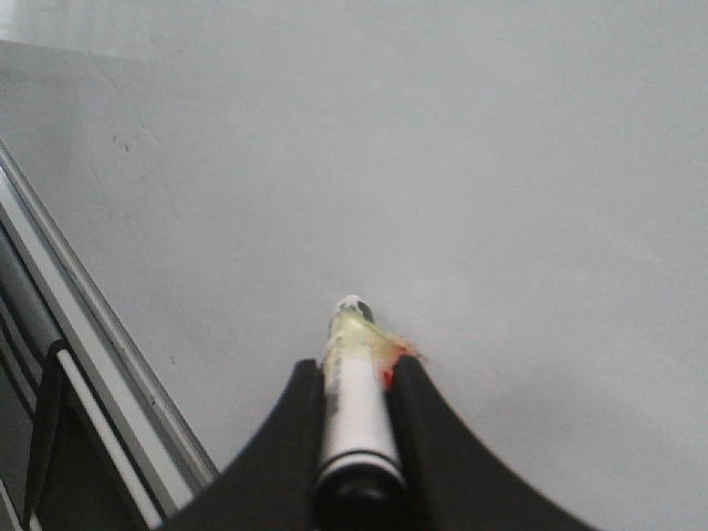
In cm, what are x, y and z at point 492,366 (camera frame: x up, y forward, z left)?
(-4.2, 20.3, -5.0)

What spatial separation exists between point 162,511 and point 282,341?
0.631 feet

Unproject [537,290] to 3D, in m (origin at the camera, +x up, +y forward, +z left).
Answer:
(-0.013, 0.189, -0.062)

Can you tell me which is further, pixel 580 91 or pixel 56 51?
pixel 56 51

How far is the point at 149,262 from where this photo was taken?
14.34 inches

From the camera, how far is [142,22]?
0.345 m

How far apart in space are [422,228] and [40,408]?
50.2cm

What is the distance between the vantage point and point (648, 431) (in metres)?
0.170

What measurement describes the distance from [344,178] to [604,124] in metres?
0.110

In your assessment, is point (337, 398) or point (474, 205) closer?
point (337, 398)

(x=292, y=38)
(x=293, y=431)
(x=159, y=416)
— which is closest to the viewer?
(x=293, y=431)

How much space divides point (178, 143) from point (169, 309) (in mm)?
106

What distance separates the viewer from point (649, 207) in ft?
0.536

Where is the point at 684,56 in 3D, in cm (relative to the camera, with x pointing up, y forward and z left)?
(5.5, 15.4, -9.2)

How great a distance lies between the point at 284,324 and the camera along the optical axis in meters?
0.278

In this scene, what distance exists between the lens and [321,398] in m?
0.096

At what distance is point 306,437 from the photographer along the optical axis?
3.24 inches

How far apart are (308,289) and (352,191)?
56 mm

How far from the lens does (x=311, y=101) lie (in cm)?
25.1

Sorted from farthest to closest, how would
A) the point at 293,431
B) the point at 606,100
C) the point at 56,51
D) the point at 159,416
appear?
the point at 56,51, the point at 159,416, the point at 606,100, the point at 293,431

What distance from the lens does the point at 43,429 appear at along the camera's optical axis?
0.560 meters

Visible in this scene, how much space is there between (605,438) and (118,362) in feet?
1.206

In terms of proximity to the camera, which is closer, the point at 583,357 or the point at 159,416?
the point at 583,357
